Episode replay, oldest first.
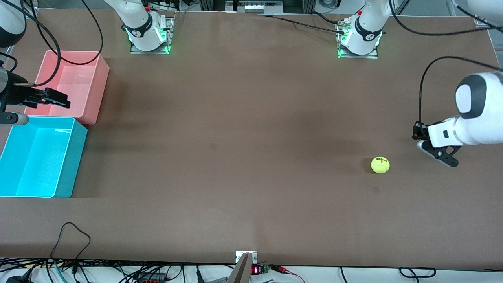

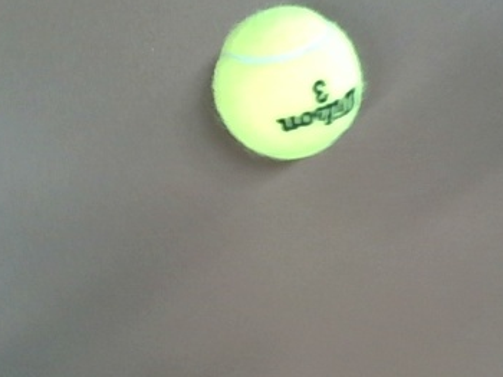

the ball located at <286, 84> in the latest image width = 66 mm
